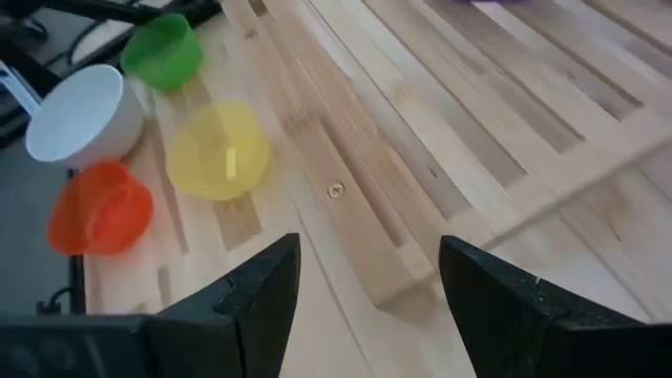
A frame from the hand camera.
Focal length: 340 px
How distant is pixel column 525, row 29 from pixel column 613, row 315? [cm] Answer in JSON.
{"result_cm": 16.1}
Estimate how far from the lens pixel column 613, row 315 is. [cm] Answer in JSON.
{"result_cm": 6.0}
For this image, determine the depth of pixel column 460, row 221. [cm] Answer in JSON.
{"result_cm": 14.3}
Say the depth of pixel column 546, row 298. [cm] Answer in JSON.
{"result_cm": 6.6}
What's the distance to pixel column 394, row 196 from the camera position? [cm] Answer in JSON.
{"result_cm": 15.6}
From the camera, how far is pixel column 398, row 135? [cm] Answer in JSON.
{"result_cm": 16.9}
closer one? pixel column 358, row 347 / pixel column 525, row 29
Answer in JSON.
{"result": "pixel column 525, row 29"}
